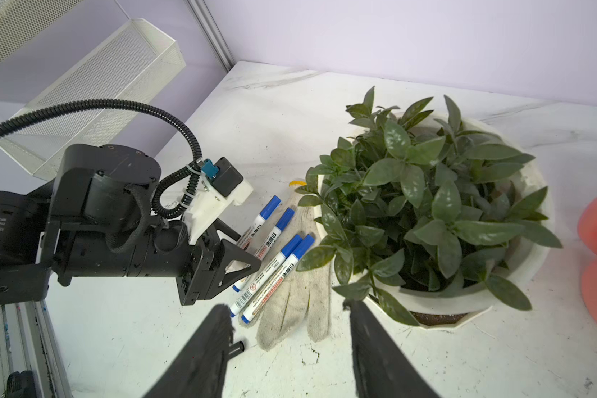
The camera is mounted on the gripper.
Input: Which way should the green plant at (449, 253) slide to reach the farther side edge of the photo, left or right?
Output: left
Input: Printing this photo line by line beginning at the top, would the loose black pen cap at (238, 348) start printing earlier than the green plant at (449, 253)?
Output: no
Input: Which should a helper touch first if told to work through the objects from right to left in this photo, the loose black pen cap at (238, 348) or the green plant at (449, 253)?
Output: the green plant
